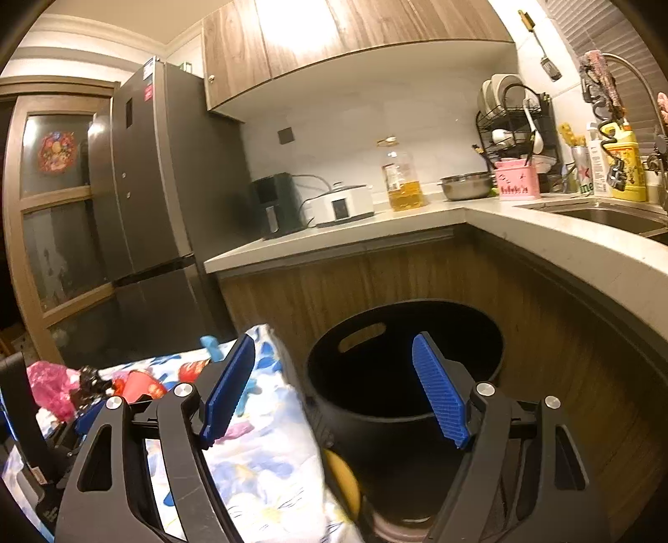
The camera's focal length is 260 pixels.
### Which is closer to the camera if you compare the spot at (275, 207) and the spot at (257, 245)?
The spot at (257, 245).

### Judge whether the spot at (454, 427) lies more than 100 millimetres away from the camera. Write 1 for yes and 0 for no.
0

### Who's farther from the camera here, the spot at (155, 92) or the spot at (325, 465)?
The spot at (155, 92).

### Give an estimate of the distance between the spot at (454, 427) and the spot at (155, 92). Give it in millimeters. No need to be exact.
Approximately 1271 millimetres.

### how far away is the spot at (368, 249) from the camera in this shot
Give it in millimeters. No need to be exact.
Approximately 832 millimetres.

### The spot at (462, 107) — depth? Give it in millimeters. No need to be exact.
Approximately 1050 millimetres.

### Give the 3D distance separating the spot at (275, 207) and the spot at (325, 465). Give it in millimeters. No need to be exact.
Approximately 1110 millimetres.

